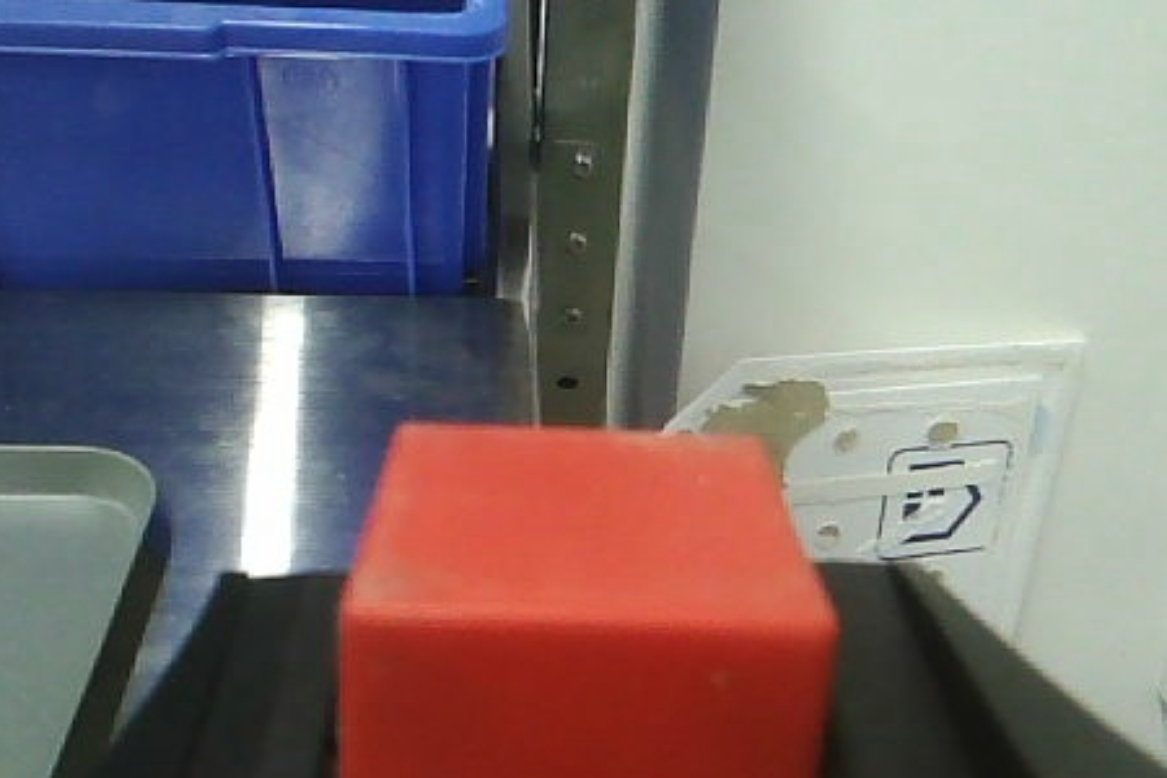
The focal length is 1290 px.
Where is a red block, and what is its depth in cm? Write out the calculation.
Pixel: (592, 628)
Edge pixels: (341, 698), (825, 698)
Size in pixels = 825 - 341 = 484 px
True size ≈ 3.3 cm
Depth = focal length * true size / size in pixels = 1290 * 3.3 / 484 = 8.8 cm
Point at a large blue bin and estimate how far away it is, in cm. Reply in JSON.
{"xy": [258, 115], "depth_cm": 55.9}
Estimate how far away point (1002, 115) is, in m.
0.809
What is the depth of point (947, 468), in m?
0.942
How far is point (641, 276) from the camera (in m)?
0.929
